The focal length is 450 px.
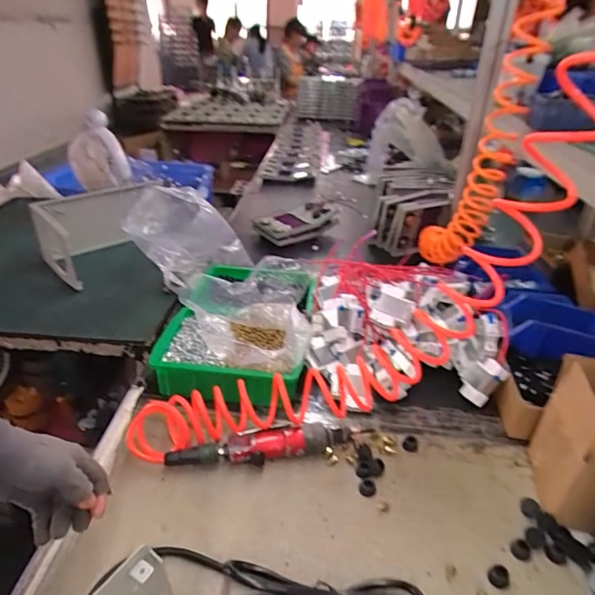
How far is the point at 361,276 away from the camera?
0.888 m

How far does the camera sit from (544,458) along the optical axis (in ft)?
2.135

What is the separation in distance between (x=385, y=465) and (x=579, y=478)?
24.1 cm

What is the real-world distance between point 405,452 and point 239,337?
34.6 cm

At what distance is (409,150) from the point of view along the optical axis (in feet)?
5.914

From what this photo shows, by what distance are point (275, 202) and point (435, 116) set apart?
86.0 centimetres

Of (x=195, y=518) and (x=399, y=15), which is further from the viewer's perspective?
(x=399, y=15)

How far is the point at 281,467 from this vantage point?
65.3 centimetres

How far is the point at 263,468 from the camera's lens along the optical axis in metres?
0.639

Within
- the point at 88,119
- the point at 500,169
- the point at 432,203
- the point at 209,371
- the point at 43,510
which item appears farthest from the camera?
the point at 88,119

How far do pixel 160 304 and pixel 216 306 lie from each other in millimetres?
263

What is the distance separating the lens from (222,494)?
61.8 centimetres

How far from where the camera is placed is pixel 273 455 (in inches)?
25.83

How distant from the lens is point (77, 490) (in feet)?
1.431

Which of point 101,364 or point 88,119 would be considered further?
point 88,119

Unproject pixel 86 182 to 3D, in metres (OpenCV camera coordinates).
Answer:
(-0.691, -0.377, 1.471)

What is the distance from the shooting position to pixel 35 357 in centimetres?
123.6

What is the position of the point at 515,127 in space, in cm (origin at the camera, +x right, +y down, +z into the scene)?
(40.6, -31.7, 83.7)

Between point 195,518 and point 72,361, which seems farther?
point 72,361

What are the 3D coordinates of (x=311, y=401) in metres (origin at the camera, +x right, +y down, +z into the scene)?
(0.023, 0.175, 0.752)

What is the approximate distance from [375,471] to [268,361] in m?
0.229

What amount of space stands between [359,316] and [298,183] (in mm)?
1092

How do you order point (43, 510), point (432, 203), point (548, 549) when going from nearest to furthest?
point (43, 510) < point (548, 549) < point (432, 203)
